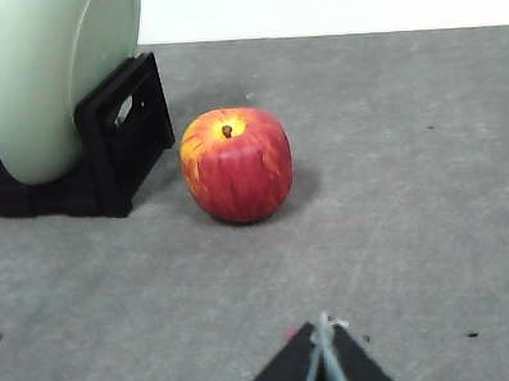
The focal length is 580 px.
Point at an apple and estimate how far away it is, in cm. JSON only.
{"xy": [233, 150], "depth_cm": 34.7}
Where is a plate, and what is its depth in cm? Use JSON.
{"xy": [68, 13], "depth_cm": 32.7}
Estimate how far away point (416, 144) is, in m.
0.46
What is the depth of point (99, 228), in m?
0.39
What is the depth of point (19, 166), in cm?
35.6
